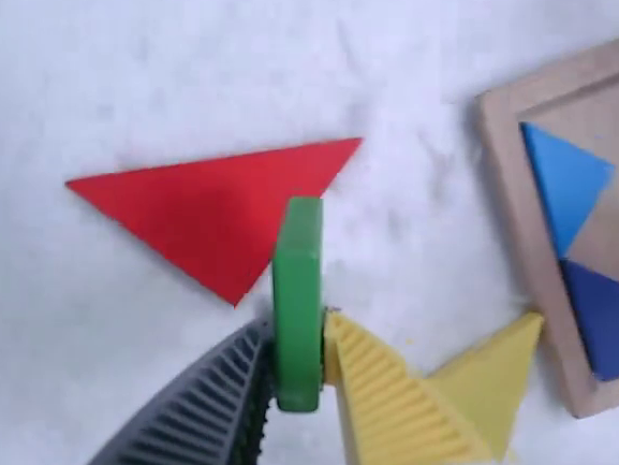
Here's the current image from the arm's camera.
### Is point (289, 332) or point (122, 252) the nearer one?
Point (289, 332)

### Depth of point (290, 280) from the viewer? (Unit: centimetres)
10.1 cm

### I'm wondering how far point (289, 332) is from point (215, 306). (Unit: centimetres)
7.1 cm

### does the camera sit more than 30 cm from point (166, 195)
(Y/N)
N

